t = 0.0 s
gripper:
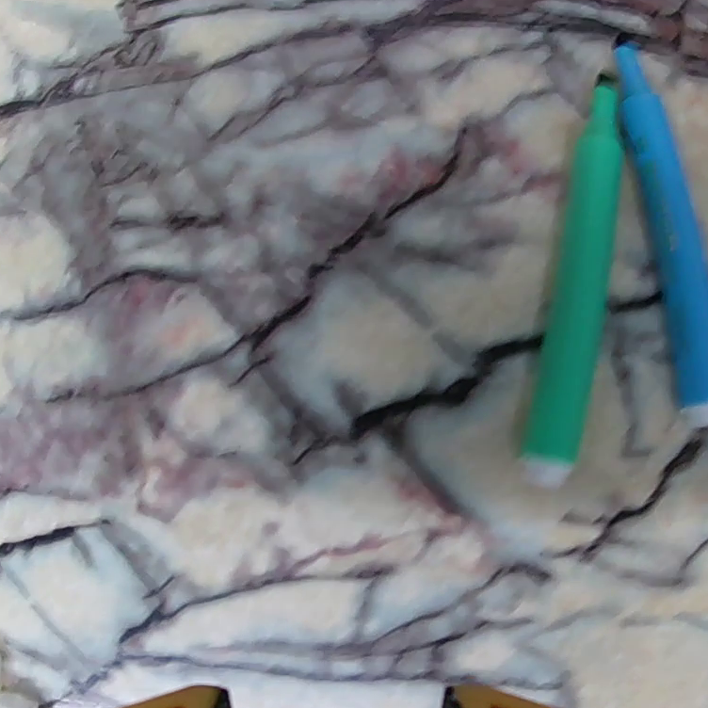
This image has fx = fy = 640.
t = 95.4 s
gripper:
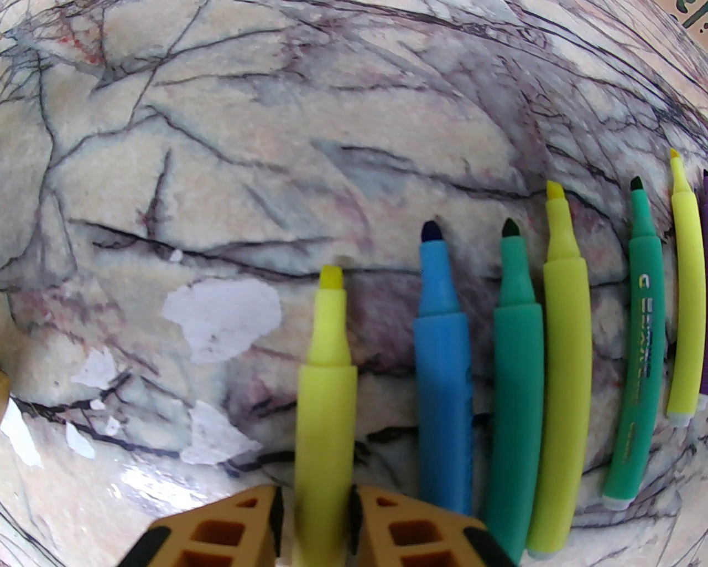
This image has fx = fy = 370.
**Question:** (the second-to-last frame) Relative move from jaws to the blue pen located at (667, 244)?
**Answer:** 89 millimetres to the right, 40 millimetres up and 96 millimetres forward.

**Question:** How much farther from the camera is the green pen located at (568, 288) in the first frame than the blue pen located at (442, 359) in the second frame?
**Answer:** 71 millimetres.

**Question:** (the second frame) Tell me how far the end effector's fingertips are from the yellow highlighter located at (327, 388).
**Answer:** 25 millimetres.

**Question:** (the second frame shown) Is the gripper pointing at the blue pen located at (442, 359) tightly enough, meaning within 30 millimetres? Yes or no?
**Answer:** No.

